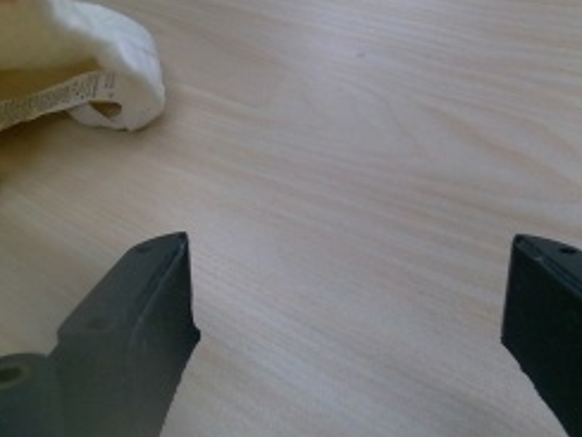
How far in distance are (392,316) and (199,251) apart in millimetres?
68

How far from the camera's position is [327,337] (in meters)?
0.150

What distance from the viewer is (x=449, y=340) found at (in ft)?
0.469

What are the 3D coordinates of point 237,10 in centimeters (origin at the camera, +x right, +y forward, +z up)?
(-2.7, 27.1, 10.7)

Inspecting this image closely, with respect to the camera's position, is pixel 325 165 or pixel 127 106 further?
pixel 127 106

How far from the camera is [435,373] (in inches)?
5.43

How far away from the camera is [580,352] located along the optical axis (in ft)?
0.246

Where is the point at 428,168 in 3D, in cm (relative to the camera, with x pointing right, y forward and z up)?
(4.9, 18.3, 1.8)

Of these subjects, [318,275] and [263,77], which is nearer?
[318,275]

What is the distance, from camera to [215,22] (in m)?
0.266

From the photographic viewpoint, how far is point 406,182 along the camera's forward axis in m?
0.181

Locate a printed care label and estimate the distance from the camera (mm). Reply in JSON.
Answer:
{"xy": [41, 99], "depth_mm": 214}

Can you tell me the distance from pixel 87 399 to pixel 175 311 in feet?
0.084

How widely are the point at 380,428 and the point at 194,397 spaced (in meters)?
0.052

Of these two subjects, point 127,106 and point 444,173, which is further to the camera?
point 127,106

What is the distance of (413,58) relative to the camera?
222mm

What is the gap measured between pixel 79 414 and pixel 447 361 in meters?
0.101

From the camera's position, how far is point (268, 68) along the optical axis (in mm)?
234
